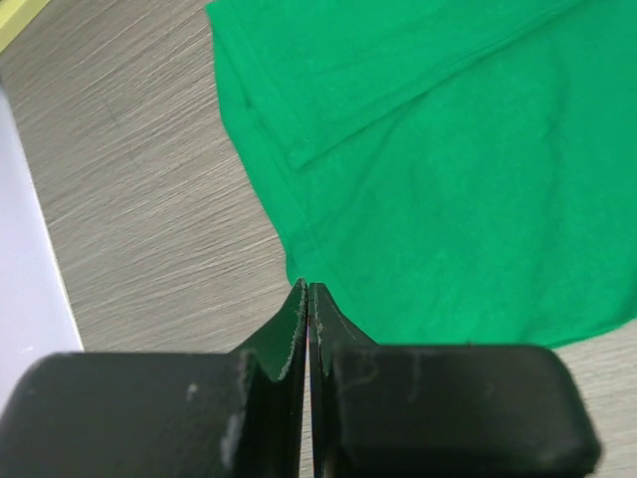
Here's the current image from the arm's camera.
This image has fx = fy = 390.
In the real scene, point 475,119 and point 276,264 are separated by 17.0 cm, point to point.
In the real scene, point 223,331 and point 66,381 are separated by 29.4 cm, point to point.
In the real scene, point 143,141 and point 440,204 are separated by 25.0 cm, point to point.
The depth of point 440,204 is 25.5 cm.
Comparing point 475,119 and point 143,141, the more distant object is point 143,141.
